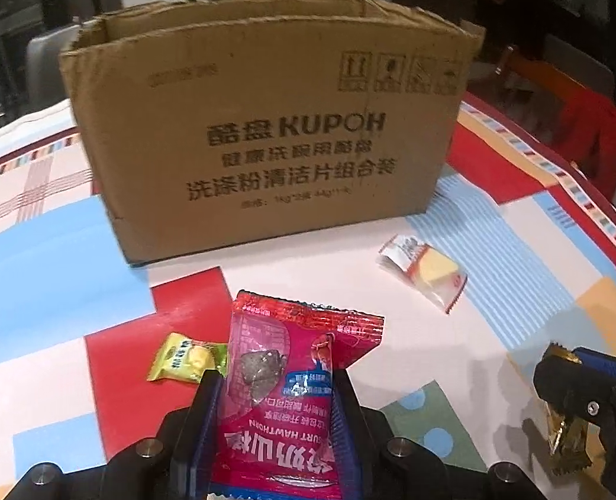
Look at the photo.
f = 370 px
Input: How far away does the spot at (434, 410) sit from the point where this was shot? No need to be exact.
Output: 17 cm
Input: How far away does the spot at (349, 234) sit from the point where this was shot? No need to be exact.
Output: 26 cm
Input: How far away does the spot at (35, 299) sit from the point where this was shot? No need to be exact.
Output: 20 cm
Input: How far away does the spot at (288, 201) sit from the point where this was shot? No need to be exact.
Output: 23 cm
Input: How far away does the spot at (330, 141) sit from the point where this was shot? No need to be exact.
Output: 20 cm
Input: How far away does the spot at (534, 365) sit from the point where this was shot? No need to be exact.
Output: 20 cm
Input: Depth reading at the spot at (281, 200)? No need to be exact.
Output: 23 cm
